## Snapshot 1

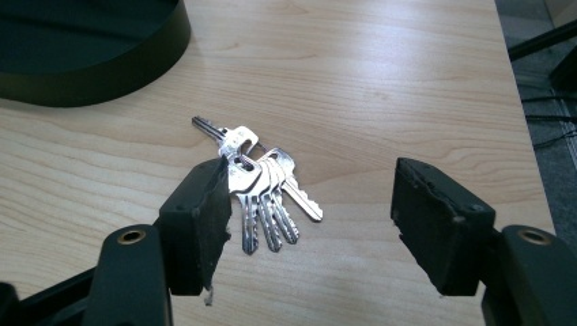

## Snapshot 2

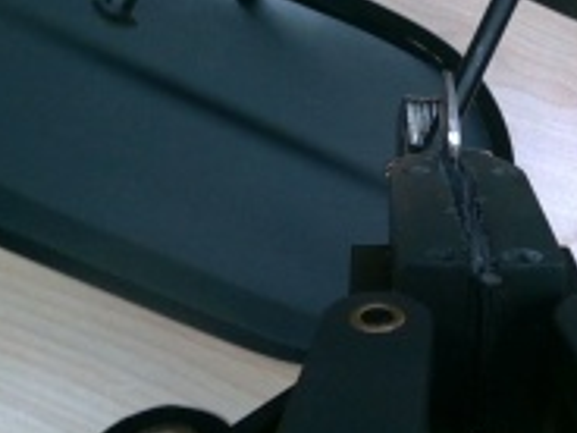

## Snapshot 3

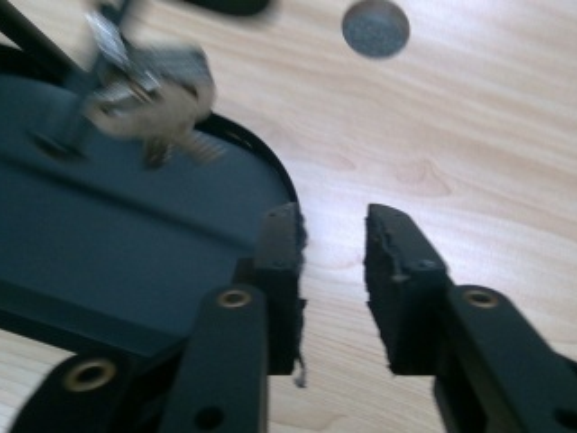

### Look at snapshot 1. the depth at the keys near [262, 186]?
Roughly 165 millimeters from the viewpoint.

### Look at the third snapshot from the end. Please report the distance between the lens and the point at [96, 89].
It's 198 millimeters away.

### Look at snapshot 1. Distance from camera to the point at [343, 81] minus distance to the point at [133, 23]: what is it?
Roughly -42 millimeters.

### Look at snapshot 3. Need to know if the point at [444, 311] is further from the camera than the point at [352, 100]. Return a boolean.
false

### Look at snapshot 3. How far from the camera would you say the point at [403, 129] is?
The depth is 268 millimeters.

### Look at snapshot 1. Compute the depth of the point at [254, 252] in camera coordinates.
The depth is 148 millimeters.

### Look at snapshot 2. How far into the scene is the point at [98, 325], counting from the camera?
323 millimeters from the camera.

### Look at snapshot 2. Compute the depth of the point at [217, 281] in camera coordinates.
I'd estimate 317 millimeters.

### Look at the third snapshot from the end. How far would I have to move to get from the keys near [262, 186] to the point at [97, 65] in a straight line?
They're about 133 millimeters apart.

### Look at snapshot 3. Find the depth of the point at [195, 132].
262 millimeters.

